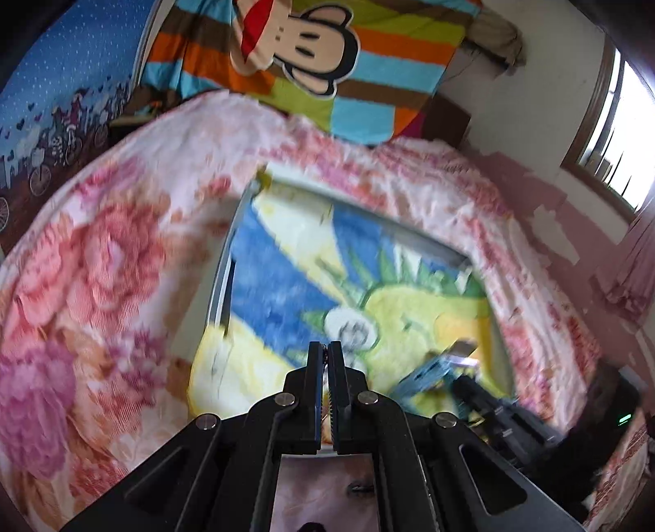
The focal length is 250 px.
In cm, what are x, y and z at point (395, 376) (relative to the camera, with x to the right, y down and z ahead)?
(6.7, 8.5, 21.7)

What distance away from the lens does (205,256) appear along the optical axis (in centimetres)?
21.4

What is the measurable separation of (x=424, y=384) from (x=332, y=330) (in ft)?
0.303

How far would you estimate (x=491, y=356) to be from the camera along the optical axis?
0.286 metres

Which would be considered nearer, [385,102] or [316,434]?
[316,434]

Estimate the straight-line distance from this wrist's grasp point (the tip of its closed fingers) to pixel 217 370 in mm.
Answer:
66

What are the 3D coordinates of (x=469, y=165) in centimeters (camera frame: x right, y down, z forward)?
(82.4, -67.5, 113.4)

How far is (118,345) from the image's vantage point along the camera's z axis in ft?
0.465

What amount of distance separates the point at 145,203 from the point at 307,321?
20.7 centimetres

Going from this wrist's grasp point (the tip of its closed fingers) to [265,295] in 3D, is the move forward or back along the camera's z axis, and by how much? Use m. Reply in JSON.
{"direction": "forward", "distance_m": 0.073}

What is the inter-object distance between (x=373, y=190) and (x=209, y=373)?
525 mm

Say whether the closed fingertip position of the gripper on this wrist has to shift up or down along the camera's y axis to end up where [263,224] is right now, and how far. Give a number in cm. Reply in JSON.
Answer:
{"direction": "up", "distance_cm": 9.6}

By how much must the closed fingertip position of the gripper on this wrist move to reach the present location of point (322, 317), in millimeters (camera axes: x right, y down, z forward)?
(0, -6, 92)

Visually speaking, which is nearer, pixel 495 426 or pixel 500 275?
pixel 495 426

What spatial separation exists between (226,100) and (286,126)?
186 millimetres

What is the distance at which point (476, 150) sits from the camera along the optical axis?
4.392 ft

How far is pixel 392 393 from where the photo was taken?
0.200m

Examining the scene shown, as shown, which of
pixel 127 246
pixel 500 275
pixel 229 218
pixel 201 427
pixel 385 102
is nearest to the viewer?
pixel 201 427

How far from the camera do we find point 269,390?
16.1 centimetres

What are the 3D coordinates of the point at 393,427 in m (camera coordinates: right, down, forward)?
(0.020, 0.041, 0.062)

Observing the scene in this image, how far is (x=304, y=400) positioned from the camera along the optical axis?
77 mm

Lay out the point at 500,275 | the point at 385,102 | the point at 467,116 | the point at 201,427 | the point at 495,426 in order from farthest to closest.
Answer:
the point at 467,116 > the point at 385,102 > the point at 500,275 > the point at 495,426 > the point at 201,427

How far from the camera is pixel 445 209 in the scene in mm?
694

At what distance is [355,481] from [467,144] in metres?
2.026

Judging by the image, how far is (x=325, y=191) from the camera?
0.902 ft

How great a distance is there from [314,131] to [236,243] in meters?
0.456

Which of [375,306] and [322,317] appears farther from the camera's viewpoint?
[375,306]
